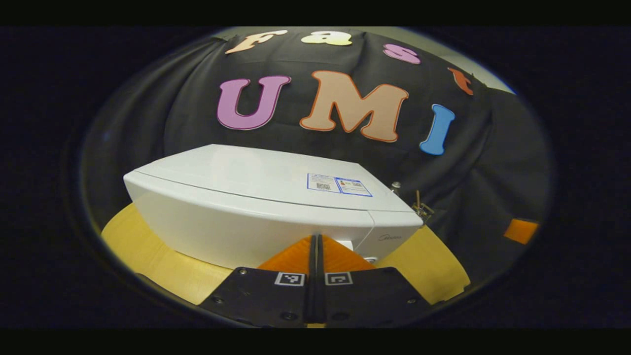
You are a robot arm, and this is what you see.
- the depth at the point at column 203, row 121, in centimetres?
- 52.2 cm
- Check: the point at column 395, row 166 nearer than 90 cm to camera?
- Yes
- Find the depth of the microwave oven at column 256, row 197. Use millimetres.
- 146 mm
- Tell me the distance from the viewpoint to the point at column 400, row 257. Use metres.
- 0.359 m
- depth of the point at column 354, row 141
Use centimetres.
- 55.7 cm
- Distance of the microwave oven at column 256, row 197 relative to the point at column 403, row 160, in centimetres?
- 62.1 cm
